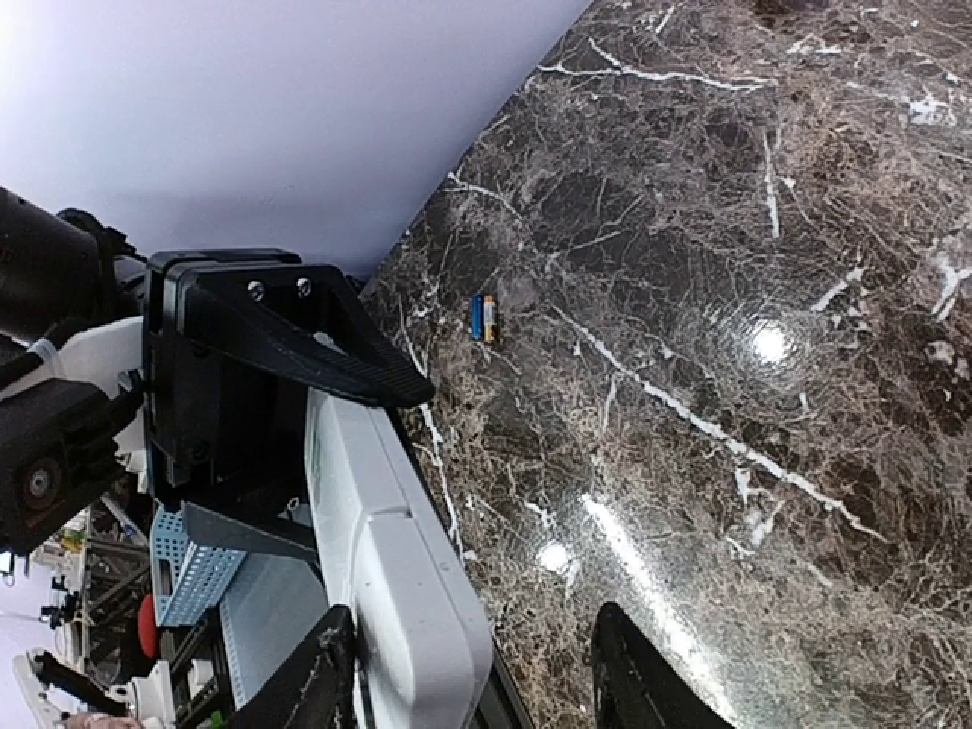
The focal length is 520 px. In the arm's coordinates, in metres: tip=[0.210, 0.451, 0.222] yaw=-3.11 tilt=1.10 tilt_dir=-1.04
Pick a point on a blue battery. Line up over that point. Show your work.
Blue battery: at (477, 299)
Spot straight below the gripper: (473, 630)
Offset right in the picture ≈ -0.185 m
Offset up in the picture ≈ 0.252 m
Picture right, in the arm's axes = (cos(yaw), sin(yaw)) = (cos(-3.11), sin(-3.11)) = (-1.000, -0.032)
Picture up, in the arm's axes = (-sin(yaw), cos(yaw)) = (0.032, -1.000)
Move = offset right × picture right + offset up × picture up = -0.185 × (-1.000, -0.032) + 0.252 × (0.032, -1.000) = (0.193, -0.246) m
New position = tip + move = (0.210, 0.451) + (0.193, -0.246) = (0.403, 0.205) m
Length of the move = √(0.193² + (-0.246)²) = 0.313 m
Lined up already (within 0.02 m)? 0.313 ≥ 0.02, so no
